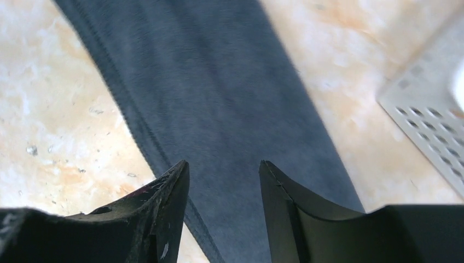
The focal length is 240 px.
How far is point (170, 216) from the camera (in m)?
0.097
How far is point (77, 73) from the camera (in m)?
0.195
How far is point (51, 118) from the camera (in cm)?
19.7
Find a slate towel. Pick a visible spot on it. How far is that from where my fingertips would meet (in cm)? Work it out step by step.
Where the fingertips would meet: at (225, 165), depth ≈ 14.9 cm
Slate towel: at (189, 56), depth ≈ 19.8 cm
Ahead = object depth - fingertip depth = 19.8 - 14.9 = 4.9 cm
Right of the fingertips ≈ -3.2 cm
Down from the fingertips ≈ -8.5 cm
Total distance = sqrt(ahead^2 + right^2 + down^2) = sqrt(4.9^2 + (-3.2)^2 + (-8.5)^2) = 10.3 cm
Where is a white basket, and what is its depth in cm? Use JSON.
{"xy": [418, 102], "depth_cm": 17.5}
